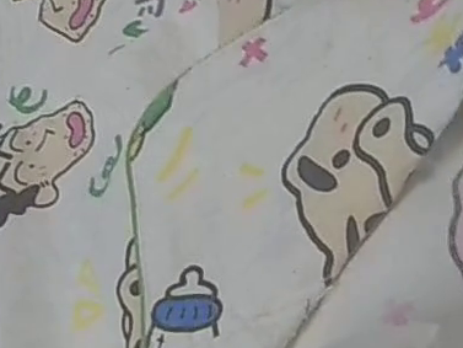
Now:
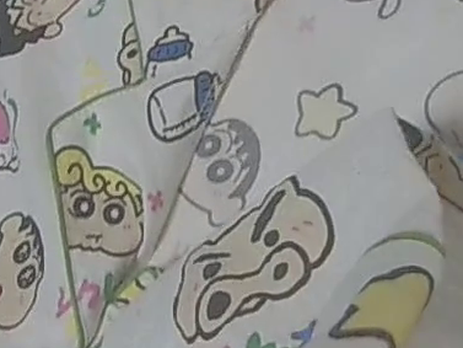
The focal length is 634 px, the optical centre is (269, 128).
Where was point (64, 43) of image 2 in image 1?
[59, 221]
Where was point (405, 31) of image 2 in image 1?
out of view
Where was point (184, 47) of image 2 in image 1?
[209, 309]
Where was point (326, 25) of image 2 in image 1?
[442, 332]
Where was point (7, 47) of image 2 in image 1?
out of view
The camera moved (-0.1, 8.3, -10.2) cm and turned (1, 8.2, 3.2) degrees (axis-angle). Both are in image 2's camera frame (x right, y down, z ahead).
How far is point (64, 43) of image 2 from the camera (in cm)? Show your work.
In image 1: (59, 221)
Lens distortion: too large to triangulate
Depth by eye ≈ 30.0 cm
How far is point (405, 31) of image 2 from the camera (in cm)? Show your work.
In image 1: out of view, so can't triangulate
Depth by eye ≈ 22.1 cm
